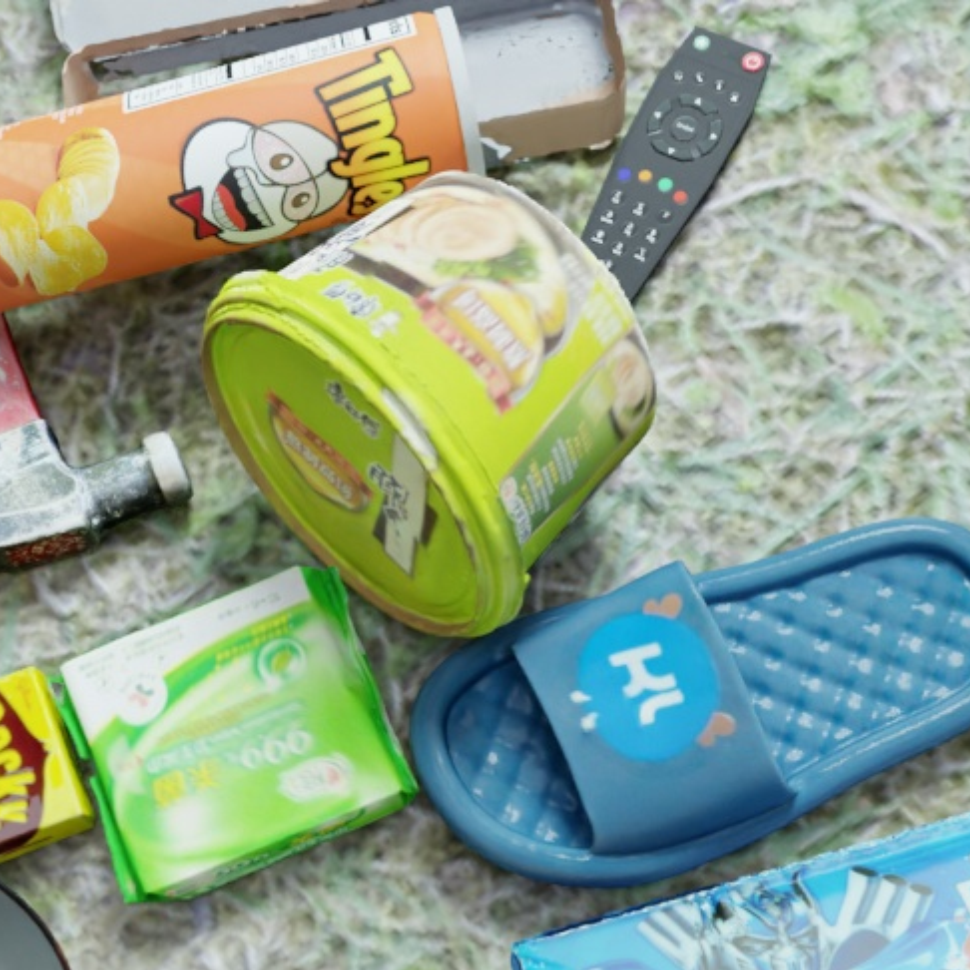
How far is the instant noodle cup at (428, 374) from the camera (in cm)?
62.2
